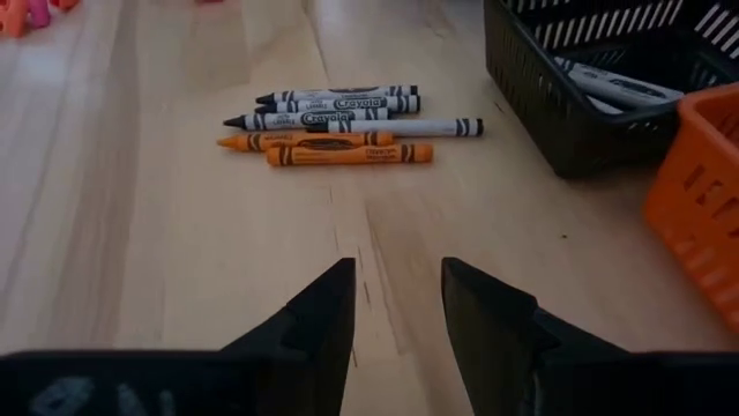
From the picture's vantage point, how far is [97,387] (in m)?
0.033

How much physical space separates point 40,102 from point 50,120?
0.023 metres

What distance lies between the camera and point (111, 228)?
0.177 metres

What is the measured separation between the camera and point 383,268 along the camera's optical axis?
0.159 m

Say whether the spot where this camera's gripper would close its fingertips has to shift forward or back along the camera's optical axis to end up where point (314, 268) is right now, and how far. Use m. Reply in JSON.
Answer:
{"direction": "forward", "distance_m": 0.051}

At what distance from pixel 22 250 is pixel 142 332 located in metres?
0.081

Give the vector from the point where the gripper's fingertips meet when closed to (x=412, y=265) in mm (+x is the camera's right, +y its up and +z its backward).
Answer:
(7, -4, -49)

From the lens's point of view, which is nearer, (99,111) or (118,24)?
(99,111)

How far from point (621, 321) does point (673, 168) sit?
0.060 m

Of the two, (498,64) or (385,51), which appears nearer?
(498,64)

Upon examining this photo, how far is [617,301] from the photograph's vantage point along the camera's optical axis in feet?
0.477

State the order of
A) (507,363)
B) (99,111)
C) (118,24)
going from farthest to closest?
(118,24) > (99,111) > (507,363)

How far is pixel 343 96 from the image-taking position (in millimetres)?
206

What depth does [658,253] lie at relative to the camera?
0.155 metres

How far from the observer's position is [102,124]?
0.715 feet

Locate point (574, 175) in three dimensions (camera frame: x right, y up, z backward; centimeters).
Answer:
(9.1, 1.6, -16.7)

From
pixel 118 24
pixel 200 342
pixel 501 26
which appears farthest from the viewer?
pixel 118 24

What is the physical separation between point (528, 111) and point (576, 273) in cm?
7.8

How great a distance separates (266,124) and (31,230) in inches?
4.86

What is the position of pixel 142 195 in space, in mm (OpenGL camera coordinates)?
(-115, 8, -187)

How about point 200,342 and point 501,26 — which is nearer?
point 200,342

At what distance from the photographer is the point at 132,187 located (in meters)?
0.190

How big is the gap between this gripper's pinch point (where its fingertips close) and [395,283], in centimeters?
4.6

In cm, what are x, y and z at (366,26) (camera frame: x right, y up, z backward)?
(-0.4, 12.8, -25.7)

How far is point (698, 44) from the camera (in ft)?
0.714

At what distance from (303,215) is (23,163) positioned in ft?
0.541

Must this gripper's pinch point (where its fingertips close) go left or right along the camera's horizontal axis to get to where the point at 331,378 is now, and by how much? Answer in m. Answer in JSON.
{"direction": "left", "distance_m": 0.017}
